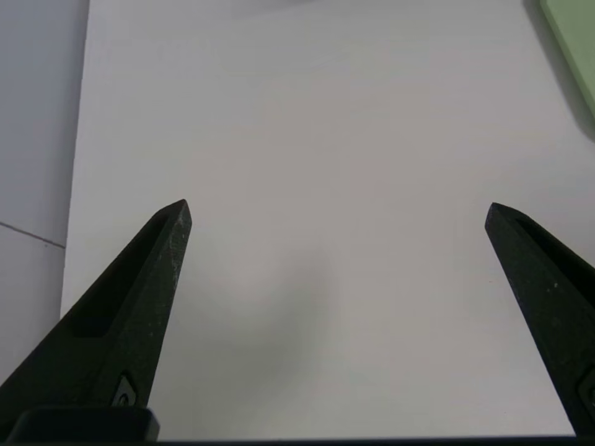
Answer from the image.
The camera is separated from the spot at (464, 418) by 0.234 m.
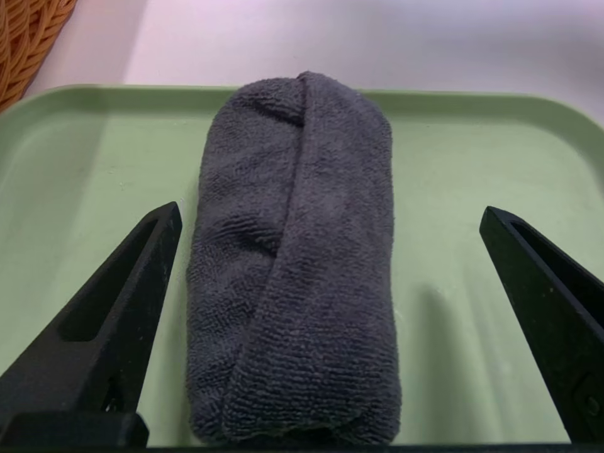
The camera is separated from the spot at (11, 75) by 0.187 m.
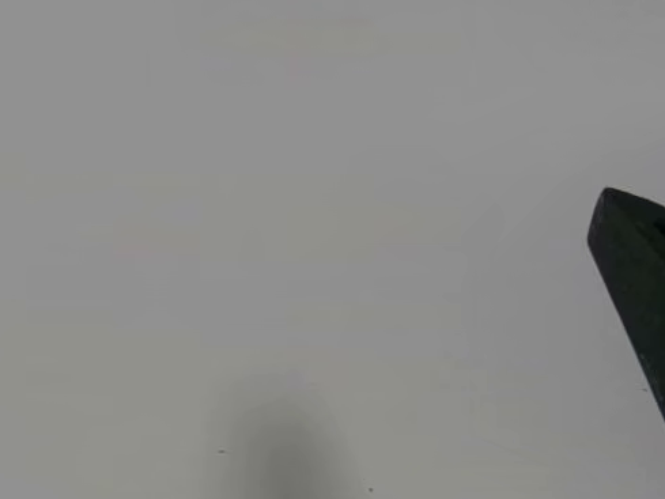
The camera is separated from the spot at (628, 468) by 0.200 m.
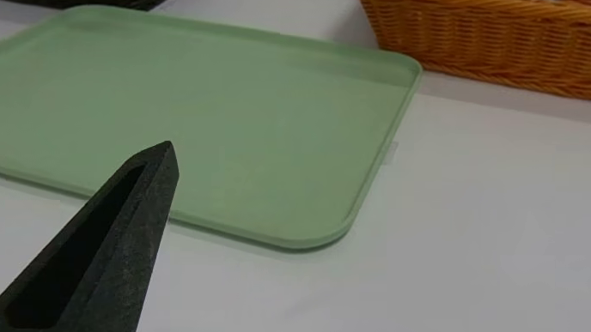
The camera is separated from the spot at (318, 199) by 0.359 m.
